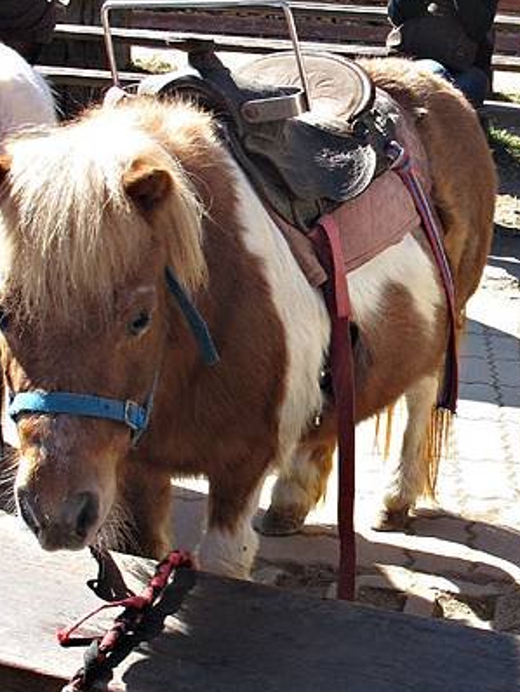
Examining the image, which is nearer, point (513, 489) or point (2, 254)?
point (2, 254)

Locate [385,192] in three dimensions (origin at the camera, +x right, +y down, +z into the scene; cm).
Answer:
(29, -35, 295)

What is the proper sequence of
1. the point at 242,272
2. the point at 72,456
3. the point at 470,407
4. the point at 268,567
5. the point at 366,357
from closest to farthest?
the point at 72,456, the point at 242,272, the point at 366,357, the point at 268,567, the point at 470,407

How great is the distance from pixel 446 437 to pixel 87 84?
3.88 meters

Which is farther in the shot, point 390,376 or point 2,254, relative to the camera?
point 390,376

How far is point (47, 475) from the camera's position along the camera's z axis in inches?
74.9

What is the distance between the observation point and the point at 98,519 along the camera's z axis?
1927mm

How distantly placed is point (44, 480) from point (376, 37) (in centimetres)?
726

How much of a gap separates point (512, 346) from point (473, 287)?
1716 mm

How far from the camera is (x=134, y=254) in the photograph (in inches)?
80.3

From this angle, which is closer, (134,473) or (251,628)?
(251,628)

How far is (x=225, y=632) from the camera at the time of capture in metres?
2.07

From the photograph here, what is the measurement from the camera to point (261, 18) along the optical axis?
970 cm

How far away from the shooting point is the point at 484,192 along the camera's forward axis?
11.7 feet

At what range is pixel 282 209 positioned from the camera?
2.56 m

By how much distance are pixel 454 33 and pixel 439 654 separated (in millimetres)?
4418

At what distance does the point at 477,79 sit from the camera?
235 inches

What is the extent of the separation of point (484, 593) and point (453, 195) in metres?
1.05

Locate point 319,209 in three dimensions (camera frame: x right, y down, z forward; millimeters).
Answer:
(122, -281, 2639)

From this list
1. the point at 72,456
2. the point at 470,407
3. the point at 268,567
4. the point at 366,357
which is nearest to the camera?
the point at 72,456

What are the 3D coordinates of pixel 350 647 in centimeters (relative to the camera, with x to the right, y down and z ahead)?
(14, 47, 203)

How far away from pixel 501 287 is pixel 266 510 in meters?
2.70

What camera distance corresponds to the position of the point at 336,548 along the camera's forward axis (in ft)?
11.9
